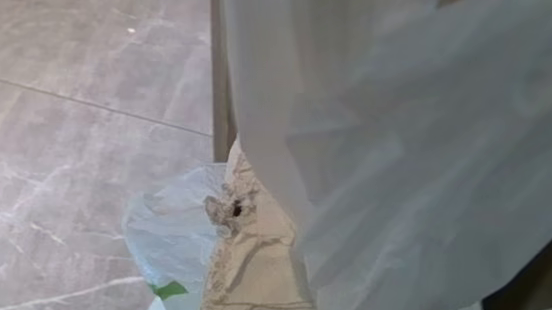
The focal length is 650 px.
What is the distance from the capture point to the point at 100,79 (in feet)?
3.887

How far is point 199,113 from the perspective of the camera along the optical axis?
1.138 m

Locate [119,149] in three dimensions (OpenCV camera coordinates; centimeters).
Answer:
(-26.0, -0.9, 106.1)

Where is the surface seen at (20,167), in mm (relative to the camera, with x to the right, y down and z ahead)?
(-410, 20, 1018)

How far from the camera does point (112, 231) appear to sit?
947 mm

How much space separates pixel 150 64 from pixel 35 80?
213mm

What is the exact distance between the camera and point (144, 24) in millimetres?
1318

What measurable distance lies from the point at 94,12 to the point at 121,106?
0.312 metres

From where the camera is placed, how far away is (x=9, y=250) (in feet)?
2.975

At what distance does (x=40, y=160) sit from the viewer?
1031mm

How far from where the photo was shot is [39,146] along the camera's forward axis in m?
1.053

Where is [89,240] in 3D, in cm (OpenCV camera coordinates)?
(-27.2, 12.4, 92.8)

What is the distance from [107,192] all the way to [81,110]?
0.667ft

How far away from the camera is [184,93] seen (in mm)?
1171

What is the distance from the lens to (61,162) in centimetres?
103.1
